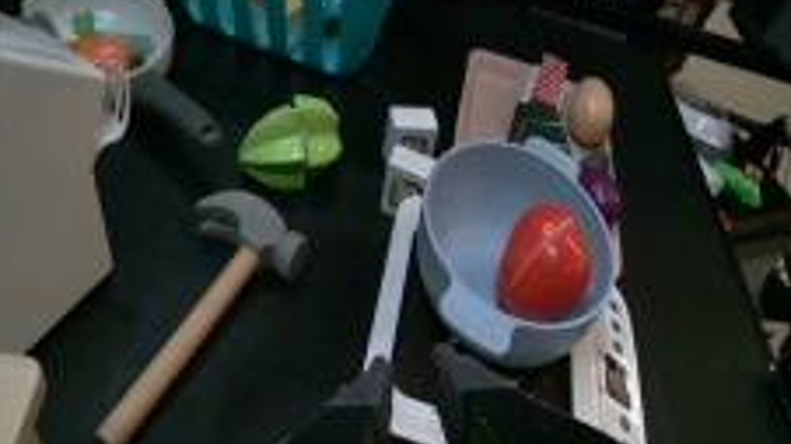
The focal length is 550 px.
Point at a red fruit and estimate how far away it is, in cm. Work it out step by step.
Location: (547, 260)
Endpoints: (505, 249), (588, 277)
Size in the image = sqrt((588 - 505)^2 + (277 - 249)^2) = 88 px
Real size ≈ 5.0 cm
Distance = focal length * real size / size in the image = 550 * 5.0 / 88 = 31.2 cm
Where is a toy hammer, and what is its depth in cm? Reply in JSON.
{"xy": [260, 235], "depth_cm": 36.2}
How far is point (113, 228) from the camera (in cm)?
36.9
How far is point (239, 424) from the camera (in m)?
0.32
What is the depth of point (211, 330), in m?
0.35
